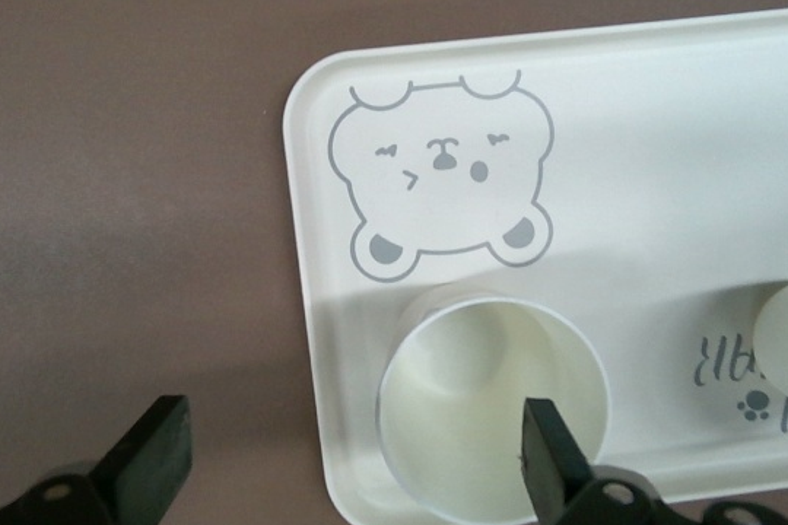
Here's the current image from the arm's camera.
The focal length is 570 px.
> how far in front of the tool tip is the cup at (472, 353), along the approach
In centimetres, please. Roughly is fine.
10 cm
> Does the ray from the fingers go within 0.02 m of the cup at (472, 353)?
no
